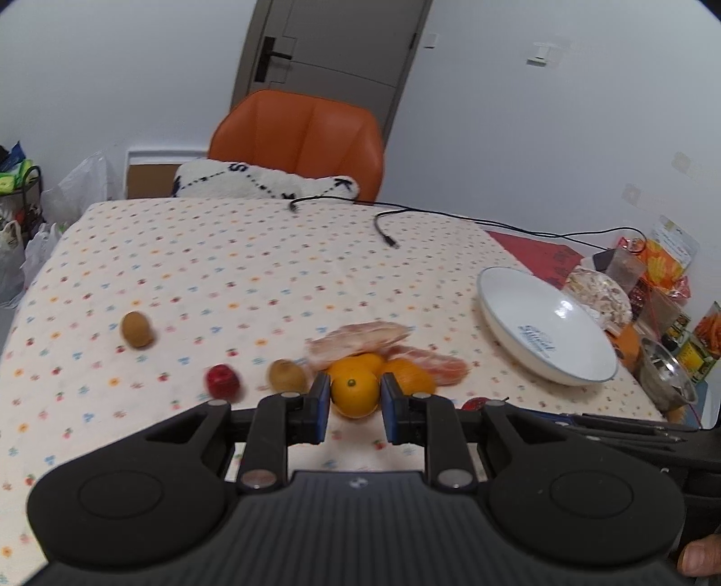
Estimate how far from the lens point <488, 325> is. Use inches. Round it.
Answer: approx. 14 in
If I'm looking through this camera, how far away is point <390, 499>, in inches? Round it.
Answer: approx. 2 in
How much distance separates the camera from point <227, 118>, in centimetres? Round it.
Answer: approx. 76 cm
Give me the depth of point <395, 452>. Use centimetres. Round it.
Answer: approx. 21 cm
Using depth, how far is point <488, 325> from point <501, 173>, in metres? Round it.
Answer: approx. 0.99 m
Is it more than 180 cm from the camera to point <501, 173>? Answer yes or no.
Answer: no
